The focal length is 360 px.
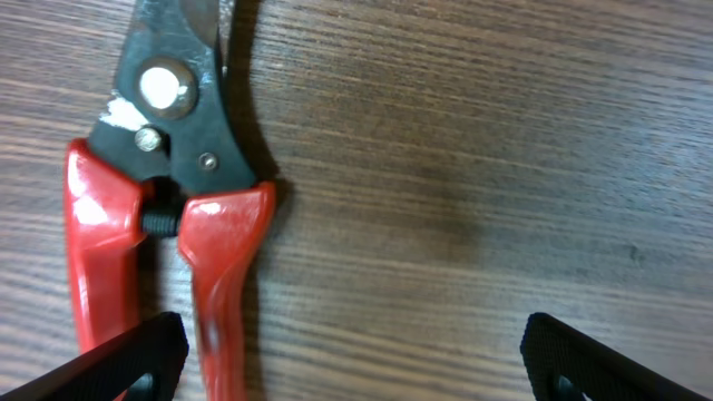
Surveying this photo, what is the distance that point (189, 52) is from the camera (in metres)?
0.079

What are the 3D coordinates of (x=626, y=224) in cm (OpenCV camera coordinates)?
(8.1, 0.7, 10.7)

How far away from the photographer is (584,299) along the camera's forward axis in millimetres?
116

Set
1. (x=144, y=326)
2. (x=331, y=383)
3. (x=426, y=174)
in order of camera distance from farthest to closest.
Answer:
(x=331, y=383), (x=426, y=174), (x=144, y=326)

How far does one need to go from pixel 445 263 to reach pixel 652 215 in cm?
6.3

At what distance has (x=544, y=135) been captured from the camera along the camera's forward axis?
9.9 centimetres

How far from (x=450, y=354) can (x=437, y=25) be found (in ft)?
0.336

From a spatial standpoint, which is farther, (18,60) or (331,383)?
(331,383)

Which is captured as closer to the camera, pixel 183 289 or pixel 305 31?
pixel 305 31

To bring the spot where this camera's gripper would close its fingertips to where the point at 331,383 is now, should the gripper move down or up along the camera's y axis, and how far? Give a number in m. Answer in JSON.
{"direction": "down", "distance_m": 0.030}

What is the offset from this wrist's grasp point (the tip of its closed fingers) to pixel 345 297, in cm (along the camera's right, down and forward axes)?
(-0.2, -0.3, 1.9)

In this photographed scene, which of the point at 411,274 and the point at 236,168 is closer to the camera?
the point at 236,168

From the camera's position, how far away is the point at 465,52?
0.092 metres

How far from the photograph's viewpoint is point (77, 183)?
0.283ft

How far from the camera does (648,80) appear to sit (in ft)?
0.310

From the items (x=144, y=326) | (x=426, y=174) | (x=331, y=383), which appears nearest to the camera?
(x=144, y=326)

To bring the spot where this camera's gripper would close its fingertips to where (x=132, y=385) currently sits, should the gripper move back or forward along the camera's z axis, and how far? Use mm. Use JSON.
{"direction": "back", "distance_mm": 21}

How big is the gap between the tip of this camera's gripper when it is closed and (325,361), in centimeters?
3.6

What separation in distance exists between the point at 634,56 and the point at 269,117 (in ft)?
0.316

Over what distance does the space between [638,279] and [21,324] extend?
19.9 cm

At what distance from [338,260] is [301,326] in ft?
0.090

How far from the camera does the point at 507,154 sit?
10.0 cm

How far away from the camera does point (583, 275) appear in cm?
11.3

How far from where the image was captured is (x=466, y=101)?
9.5cm

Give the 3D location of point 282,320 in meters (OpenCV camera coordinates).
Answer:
(-0.024, 0.039, 0.117)

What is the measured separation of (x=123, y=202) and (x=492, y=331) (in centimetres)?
11.6

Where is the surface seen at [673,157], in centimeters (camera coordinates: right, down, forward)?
(9.0, -1.2, 10.1)
